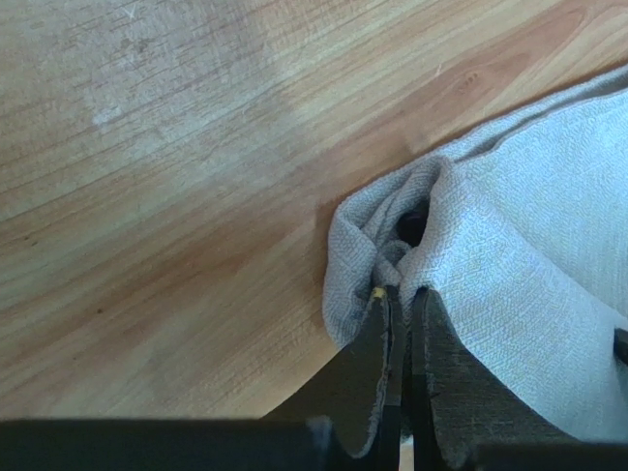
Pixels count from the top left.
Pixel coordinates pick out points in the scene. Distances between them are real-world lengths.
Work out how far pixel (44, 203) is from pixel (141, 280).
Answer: I get 0.024 metres.
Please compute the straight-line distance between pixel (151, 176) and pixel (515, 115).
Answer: They're about 0.107 metres apart.
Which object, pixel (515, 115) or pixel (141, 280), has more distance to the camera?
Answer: Probably pixel (515, 115).
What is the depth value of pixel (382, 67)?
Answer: 0.146 metres, roughly.
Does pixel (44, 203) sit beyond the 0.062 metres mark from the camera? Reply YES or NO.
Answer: YES
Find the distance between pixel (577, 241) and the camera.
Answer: Somewhere near 0.217 metres.
